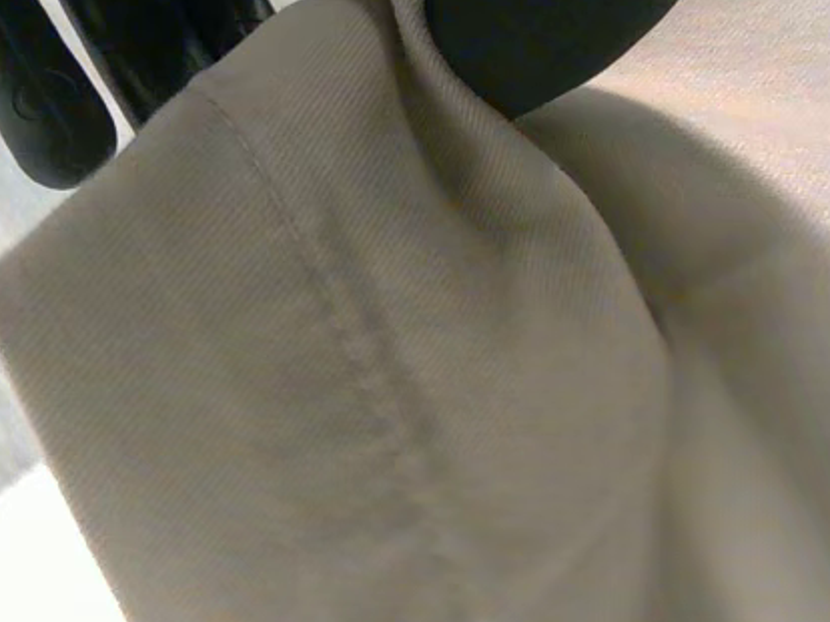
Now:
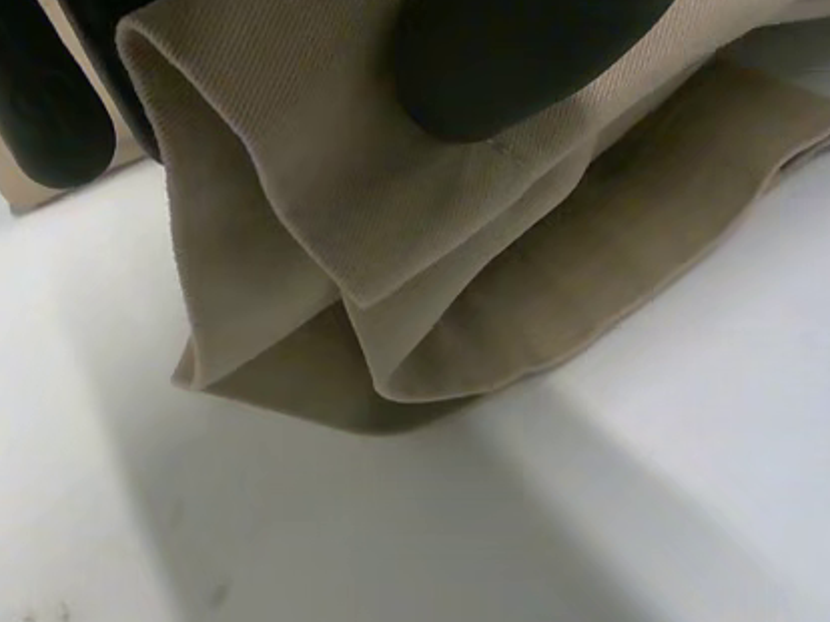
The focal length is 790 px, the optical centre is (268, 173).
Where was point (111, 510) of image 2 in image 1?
out of view
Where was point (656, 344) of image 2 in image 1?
out of view
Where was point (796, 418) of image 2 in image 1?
out of view
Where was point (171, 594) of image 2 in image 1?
out of view
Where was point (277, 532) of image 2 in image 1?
out of view
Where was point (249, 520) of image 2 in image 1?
out of view
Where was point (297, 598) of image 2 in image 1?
out of view
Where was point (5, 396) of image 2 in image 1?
out of view
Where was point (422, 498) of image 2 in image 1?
out of view
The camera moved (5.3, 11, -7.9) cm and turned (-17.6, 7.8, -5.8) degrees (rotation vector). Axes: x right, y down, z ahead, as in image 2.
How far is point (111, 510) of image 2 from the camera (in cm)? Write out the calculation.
Same point in image 1: out of view, so can't triangulate
Depth ≈ 19.6 cm
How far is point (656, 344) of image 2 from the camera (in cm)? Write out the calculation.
Same point in image 1: out of view, so can't triangulate
Depth ≈ 17.0 cm
